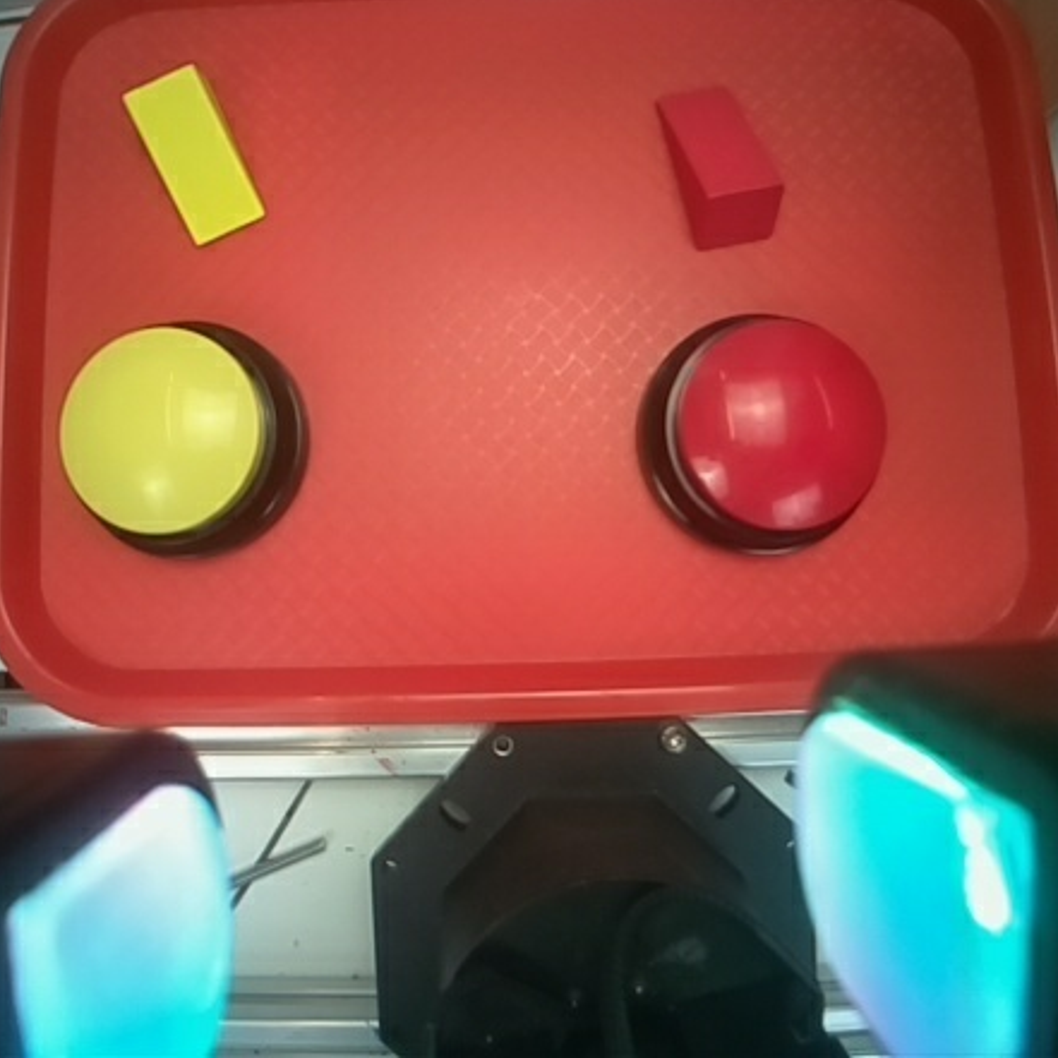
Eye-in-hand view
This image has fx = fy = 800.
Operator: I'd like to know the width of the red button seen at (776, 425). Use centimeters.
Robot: Around 7.7 centimeters across.
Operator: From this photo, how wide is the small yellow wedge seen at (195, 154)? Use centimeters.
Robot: My estimate is 3.1 centimeters.
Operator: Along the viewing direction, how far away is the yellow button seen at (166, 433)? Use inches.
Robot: Around 10.4 inches.
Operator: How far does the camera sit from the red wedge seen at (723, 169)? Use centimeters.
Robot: Depth: 28.8 centimeters.
